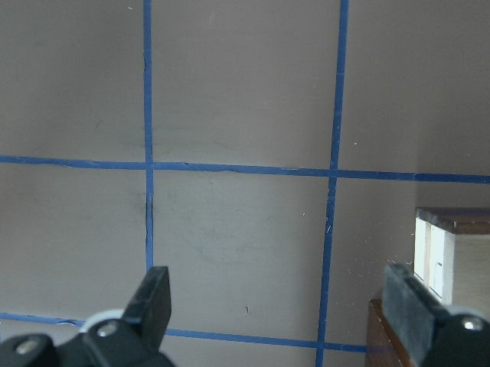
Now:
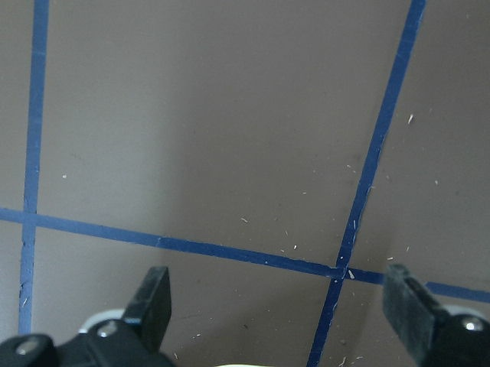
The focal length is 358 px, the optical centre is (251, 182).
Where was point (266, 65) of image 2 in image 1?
[473, 59]
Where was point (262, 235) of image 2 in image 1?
[479, 164]
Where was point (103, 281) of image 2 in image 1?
[378, 208]
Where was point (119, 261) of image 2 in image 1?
[388, 193]
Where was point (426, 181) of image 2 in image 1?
out of view
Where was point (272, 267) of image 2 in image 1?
[488, 184]
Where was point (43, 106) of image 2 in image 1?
[342, 104]
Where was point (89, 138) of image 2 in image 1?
[369, 118]
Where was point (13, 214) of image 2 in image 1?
[323, 172]
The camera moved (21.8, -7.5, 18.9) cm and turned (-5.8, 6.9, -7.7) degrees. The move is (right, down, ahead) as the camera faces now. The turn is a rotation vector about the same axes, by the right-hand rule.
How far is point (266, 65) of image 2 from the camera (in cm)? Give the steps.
Match in image 1: (473, 59)
Lens distortion: small
With the camera's turn undone = (473, 59) rotated by (5.8, -6.9, 7.7) degrees = (440, 55)
Disparity in x = 440 − 266 = 174 px
Pixels from centre = 440 − 251 = 189 px
Depth = (focal length × move right − pixels from centre × move ahead) ÷ disparity = (358 × 21.8 − 189 × 18.9) ÷ 174 = (7804.4 − 3572.1) ÷ 174 = 4232.3 ÷ 174 = 24.3 cm
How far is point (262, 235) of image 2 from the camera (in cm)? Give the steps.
Match in image 1: (479, 164)
Lens distortion: small
With the camera's turn undone = (479, 164) rotated by (5.8, -6.9, 7.7) degrees = (426, 156)
Disparity in x = 426 − 262 = 164 px
Pixels from centre = 426 − 251 = 175 px
Depth = (focal length × move right − pixels from centre × move ahead) ÷ disparity = (358 × 21.8 − 175 × 18.9) ÷ 164 = (7804.4 − 3307.5) ÷ 164 = 4496.9 ÷ 164 = 27.4 cm
